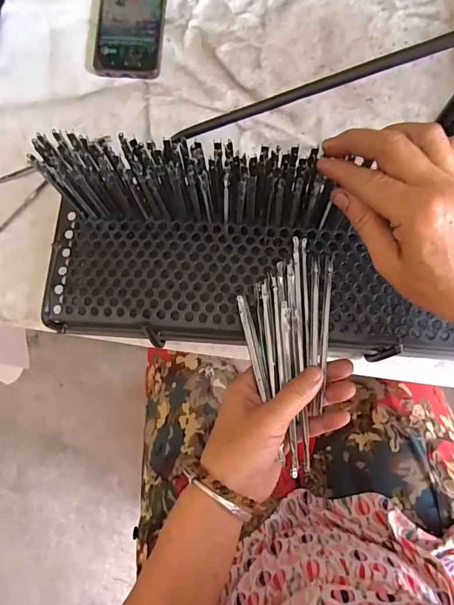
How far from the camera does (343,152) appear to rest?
0.882 ft

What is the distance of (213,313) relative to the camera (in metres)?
0.332

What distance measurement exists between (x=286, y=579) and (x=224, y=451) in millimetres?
160

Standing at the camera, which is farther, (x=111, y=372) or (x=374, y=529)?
(x=111, y=372)

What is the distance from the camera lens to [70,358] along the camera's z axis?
0.983 metres

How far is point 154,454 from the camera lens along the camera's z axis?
453 mm

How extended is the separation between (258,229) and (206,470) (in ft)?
0.653

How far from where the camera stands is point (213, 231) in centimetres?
34.7

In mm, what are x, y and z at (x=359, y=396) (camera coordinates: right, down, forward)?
(153, 109, 451)

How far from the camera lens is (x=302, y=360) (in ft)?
1.041

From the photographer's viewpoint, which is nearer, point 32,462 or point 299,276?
point 299,276

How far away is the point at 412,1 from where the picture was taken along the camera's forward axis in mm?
499

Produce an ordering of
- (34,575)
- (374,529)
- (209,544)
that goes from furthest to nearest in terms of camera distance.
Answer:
(34,575) → (374,529) → (209,544)

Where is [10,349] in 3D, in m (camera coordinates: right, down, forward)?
(-0.301, 0.067, 0.552)

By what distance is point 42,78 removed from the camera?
48.4 cm

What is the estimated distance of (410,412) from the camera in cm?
43.3

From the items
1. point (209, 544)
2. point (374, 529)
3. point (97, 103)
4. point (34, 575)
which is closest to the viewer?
point (209, 544)

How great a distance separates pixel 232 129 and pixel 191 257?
0.639 feet

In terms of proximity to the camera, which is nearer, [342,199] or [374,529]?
[342,199]

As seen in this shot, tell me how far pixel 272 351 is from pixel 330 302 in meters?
0.065

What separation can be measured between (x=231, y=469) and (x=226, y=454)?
11 millimetres

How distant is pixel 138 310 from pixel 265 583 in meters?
0.267

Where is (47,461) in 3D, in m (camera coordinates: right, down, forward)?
(-0.437, 0.388, 0.952)
